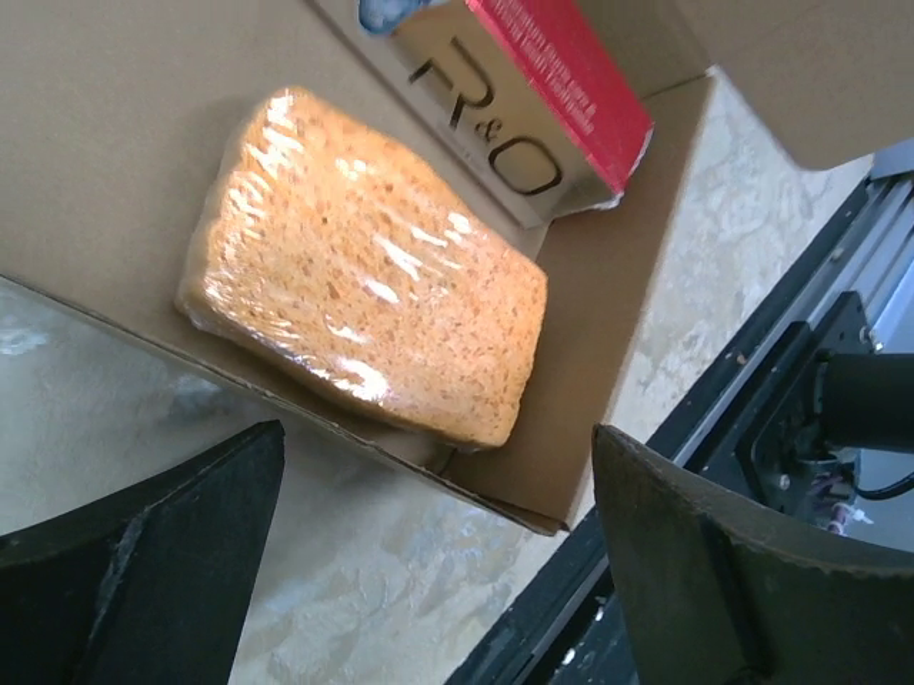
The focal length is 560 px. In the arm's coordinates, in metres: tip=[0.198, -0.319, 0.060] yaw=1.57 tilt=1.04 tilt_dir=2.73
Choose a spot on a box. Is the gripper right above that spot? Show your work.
Box: at (124, 96)
Spot straight below the gripper: (361, 427)
Error right in the picture ≈ -0.072 m
Error up in the picture ≈ 0.092 m
Picture right, in the arm's axes = (cos(yaw), sin(yaw)) = (cos(1.57), sin(1.57)) = (0.001, 1.000)
Picture up, in the arm's axes = (-sin(yaw), cos(yaw)) = (-1.000, 0.001)
Move = error right × picture right + error up × picture up = -0.072 × (0.001, 1.000) + 0.092 × (-1.000, 0.001) = (-0.092, -0.072) m
Target = tip + move = (0.198, -0.319) + (-0.092, -0.072) = (0.106, -0.391) m
Length of the move = √((-0.092)² + (-0.072)²) = 0.117 m
Lined up (within 0.02 m)? 0.117 ≥ 0.02, so no
